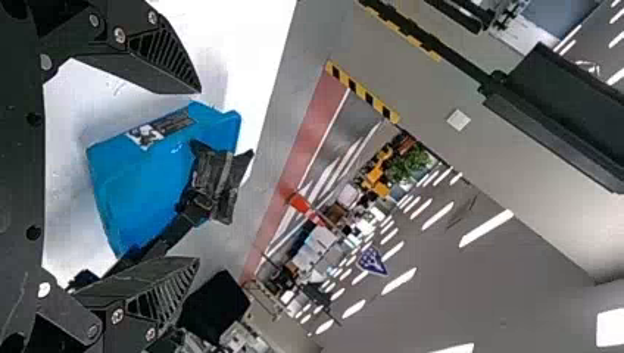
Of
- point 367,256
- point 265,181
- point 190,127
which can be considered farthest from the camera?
point 367,256

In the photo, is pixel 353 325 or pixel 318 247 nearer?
pixel 353 325

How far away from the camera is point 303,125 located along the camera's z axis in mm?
3479

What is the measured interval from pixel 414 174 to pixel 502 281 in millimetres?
6650

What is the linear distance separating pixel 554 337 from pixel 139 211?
306.9cm

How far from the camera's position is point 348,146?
5828mm

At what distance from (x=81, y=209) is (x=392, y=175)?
10.06m

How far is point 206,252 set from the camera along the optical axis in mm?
3844

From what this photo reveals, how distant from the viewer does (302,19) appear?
6.763 ft

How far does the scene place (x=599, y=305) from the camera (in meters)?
2.26

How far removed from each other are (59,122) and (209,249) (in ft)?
12.42

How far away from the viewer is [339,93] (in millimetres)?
3636

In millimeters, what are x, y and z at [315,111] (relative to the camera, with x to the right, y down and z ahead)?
(35, -694, 3436)

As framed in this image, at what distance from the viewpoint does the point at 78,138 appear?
15.44 inches

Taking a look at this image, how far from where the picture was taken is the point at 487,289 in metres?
3.58

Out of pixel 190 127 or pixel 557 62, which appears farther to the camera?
pixel 557 62

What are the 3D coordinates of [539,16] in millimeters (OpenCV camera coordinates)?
(6719, -4702, 9335)

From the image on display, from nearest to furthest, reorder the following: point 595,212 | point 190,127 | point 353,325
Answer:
1. point 190,127
2. point 595,212
3. point 353,325

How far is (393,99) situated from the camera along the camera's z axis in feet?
8.41

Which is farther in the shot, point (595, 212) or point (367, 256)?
point (367, 256)

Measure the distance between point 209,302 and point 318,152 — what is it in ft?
8.66

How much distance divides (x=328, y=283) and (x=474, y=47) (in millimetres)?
6837

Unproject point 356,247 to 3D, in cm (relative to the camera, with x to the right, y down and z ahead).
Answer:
(115.1, 188.3, 825.3)
